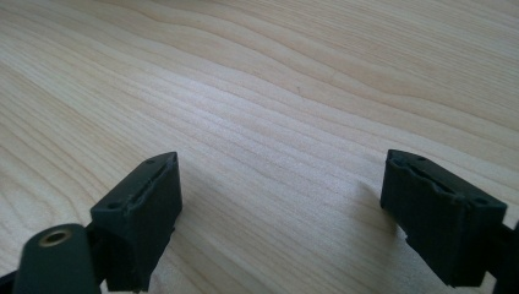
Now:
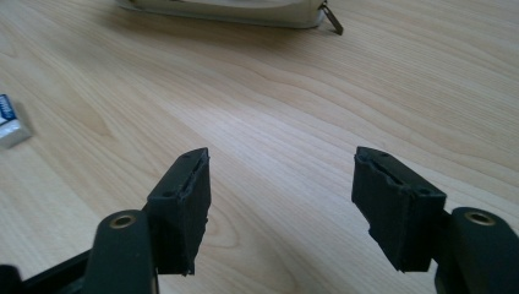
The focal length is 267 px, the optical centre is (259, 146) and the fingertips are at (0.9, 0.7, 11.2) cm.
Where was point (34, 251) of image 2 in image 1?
out of view
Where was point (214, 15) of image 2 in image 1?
out of view
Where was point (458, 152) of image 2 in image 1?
[390, 92]
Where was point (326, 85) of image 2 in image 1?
[231, 23]
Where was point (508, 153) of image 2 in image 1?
[449, 90]
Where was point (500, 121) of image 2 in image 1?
[439, 54]
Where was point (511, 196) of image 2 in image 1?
[451, 140]
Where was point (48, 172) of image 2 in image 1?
out of view
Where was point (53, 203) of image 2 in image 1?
out of view
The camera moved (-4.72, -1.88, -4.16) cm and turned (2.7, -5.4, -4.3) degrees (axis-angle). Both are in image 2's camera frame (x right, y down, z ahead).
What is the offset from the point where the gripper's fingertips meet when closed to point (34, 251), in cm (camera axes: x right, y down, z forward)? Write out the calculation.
Match in image 1: out of view, so can't triangulate
Estimated depth ≈ 14.4 cm
Right of the camera = (x - centre x) × depth / focal length = (34 - 259) × 14.4 / 267 = -12.1 cm
Down from the camera = (y - centre y) × depth / focal length = (251 - 146) × 14.4 / 267 = 5.7 cm
From the fingertips = (right, down, depth) - fingertips = (-12.1, 5.7, 14.4) - (0.9, 0.7, 11.2) = (-13.0, 5.0, 3.2) cm
If I closed now, would that point be between the fingertips? no
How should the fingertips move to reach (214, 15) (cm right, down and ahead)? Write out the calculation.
Match in image 1: out of view, so can't triangulate
Estimated depth ≈ 24.6 cm
Right of the camera = (x - centre x) × depth / focal length = (214 - 259) × 24.6 / 267 = -4.1 cm
Down from the camera = (y - centre y) × depth / focal length = (15 - 146) × 24.6 / 267 = -12.1 cm
From the fingertips = (right, down, depth) - fingertips = (-4.1, -12.1, 24.6) - (0.9, 0.7, 11.2) = (-5.0, -12.8, 13.4) cm
If I closed now, would that point be between the fingertips? no
